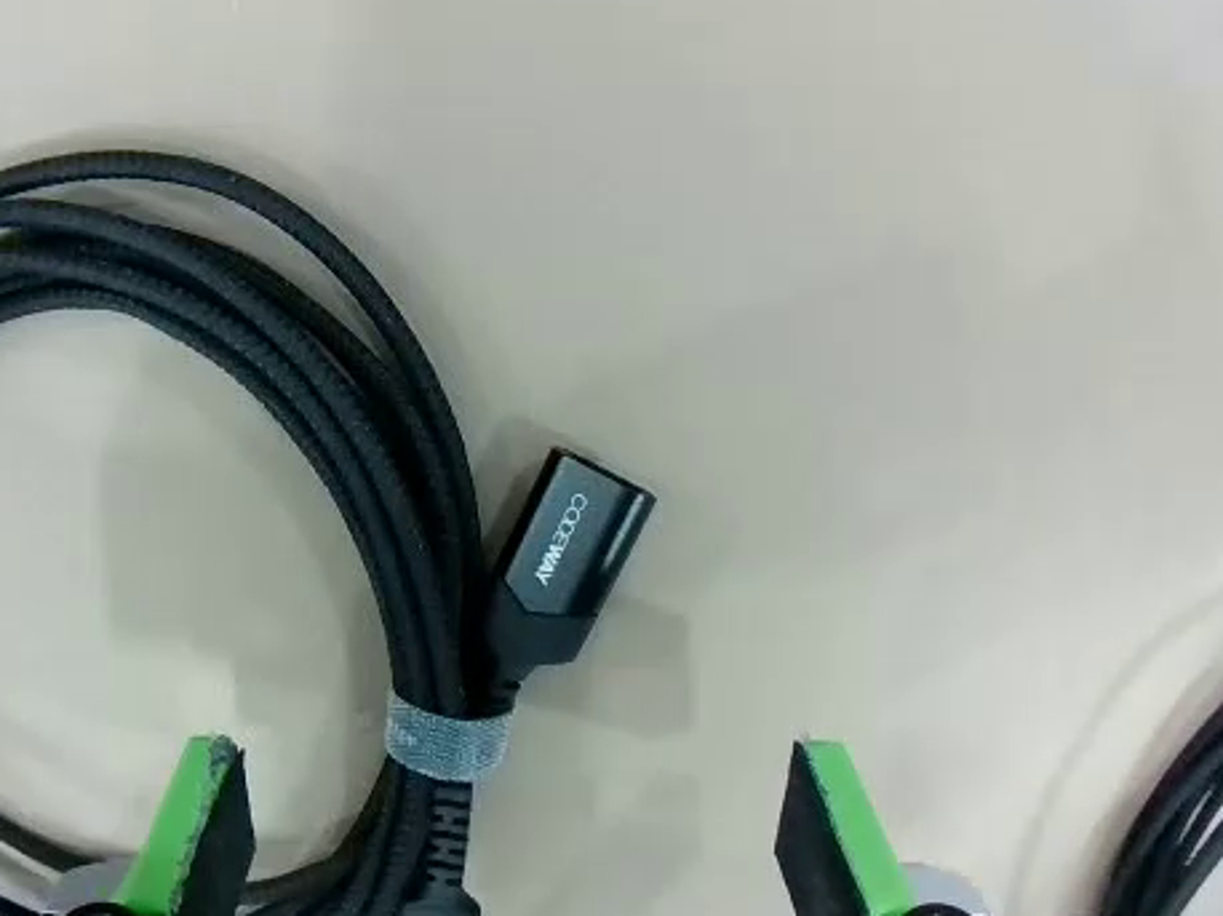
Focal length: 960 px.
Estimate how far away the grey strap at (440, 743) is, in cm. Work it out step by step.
Actual size ≈ 1.9 cm
Endpoints: (384, 735), (503, 752)
Size in the image = sqrt((503 - 384)^2 + (752 - 735)^2) = 120 px
Depth = focal length * actual size / size in the image = 960 * 1.9 / 120 = 15.2 cm
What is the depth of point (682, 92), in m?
0.135
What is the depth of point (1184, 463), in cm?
15.2
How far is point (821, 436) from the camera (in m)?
0.150
